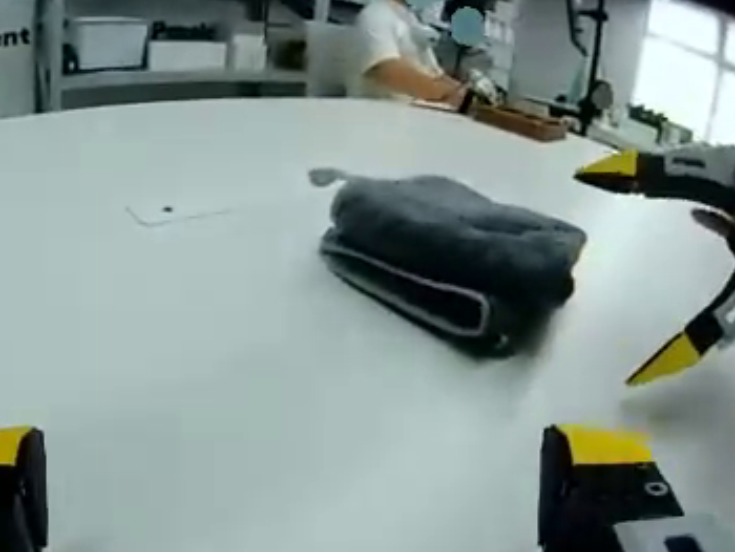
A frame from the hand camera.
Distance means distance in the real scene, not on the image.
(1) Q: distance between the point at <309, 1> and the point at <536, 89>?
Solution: 3.83 metres
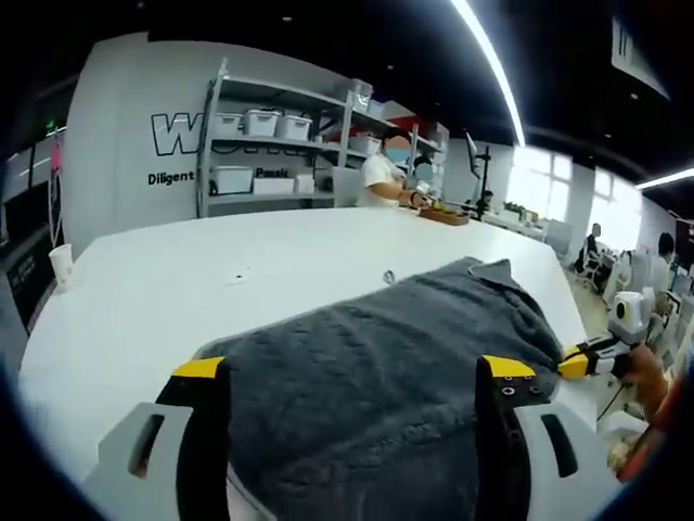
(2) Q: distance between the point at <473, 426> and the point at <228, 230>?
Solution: 0.76 metres
